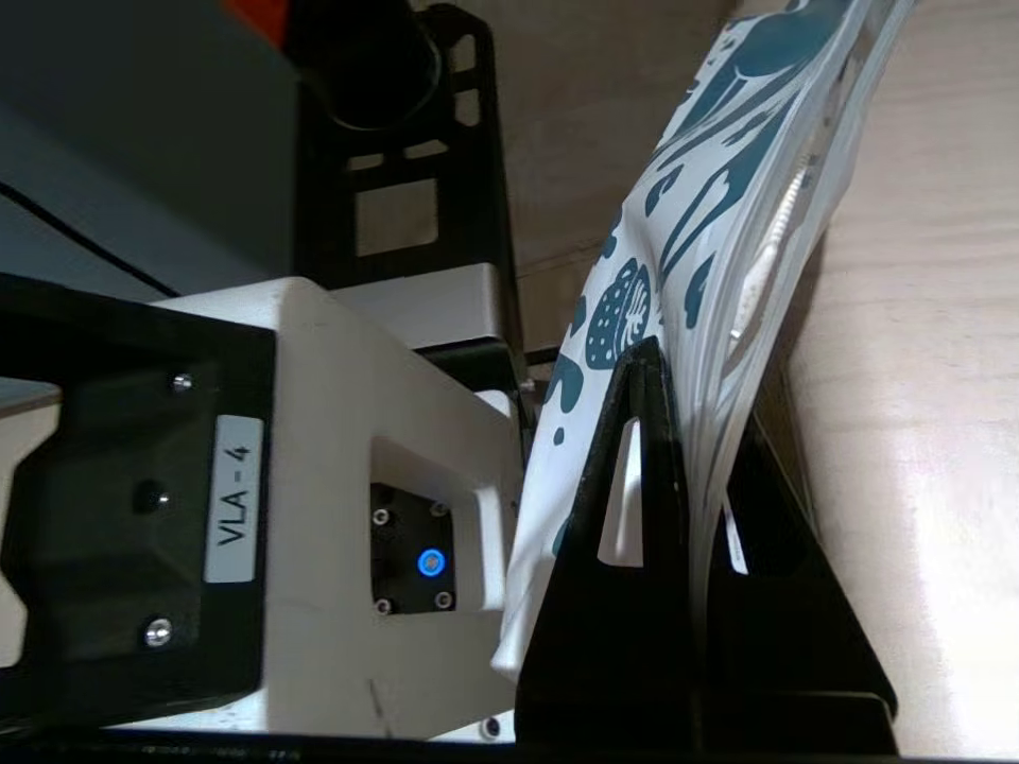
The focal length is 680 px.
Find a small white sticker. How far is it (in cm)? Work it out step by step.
Position in the image: (232, 505)
Edge pixels: (229, 582), (240, 416)
Size in the image = √((240 − 229)² + (582 − 416)²) = 166 px
True size ≈ 4.0 cm
Distance = focal length × true size ÷ size in the image = 680 × 4.0 ÷ 166 = 16.4 cm
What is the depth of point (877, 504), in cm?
26.6
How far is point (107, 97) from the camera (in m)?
0.716
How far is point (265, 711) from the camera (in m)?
0.155
